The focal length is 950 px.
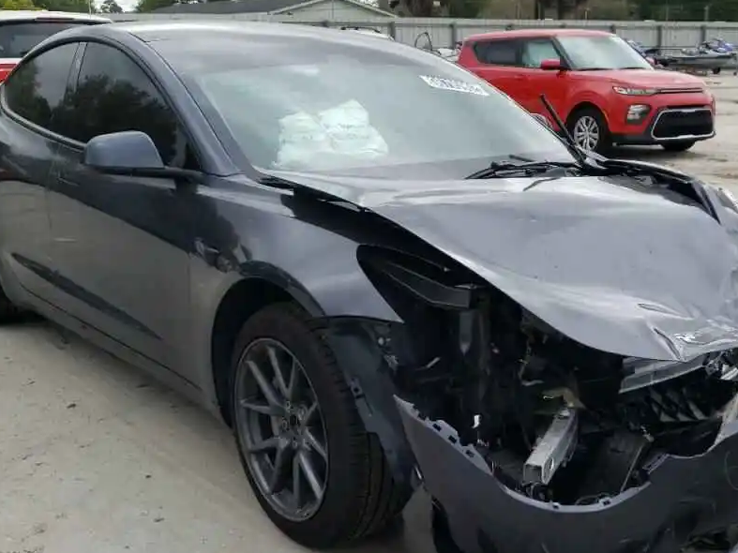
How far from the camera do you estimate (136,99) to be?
12.5 ft

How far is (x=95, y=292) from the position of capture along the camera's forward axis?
13.2ft

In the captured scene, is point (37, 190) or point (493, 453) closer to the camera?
point (493, 453)

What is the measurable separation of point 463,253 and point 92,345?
2.89m

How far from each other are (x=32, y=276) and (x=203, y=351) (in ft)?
5.53

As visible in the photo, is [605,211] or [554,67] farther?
[554,67]

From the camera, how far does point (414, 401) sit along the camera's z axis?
2582 millimetres

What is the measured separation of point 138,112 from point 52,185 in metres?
0.75

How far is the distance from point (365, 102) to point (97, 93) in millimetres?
1195

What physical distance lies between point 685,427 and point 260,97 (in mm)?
2006

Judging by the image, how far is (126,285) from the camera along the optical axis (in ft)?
12.4

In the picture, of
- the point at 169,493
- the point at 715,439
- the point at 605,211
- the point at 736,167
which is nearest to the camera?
the point at 715,439

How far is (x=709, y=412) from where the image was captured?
2.71m

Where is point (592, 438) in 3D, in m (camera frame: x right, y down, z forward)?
(0.60, 0.43, 2.50)

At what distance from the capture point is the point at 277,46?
405 cm

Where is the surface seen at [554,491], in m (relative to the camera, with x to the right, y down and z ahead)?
(0.49, 0.57, 2.48)

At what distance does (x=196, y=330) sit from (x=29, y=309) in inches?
76.4

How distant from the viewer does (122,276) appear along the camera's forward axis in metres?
3.79

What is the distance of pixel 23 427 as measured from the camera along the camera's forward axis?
4.10m

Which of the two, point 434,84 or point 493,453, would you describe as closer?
point 493,453

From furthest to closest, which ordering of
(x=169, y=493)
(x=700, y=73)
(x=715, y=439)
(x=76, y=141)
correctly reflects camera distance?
(x=700, y=73) > (x=76, y=141) > (x=169, y=493) > (x=715, y=439)

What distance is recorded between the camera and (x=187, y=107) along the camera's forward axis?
354 centimetres

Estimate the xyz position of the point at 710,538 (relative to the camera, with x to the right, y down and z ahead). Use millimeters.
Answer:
(1084, 832, 2937)
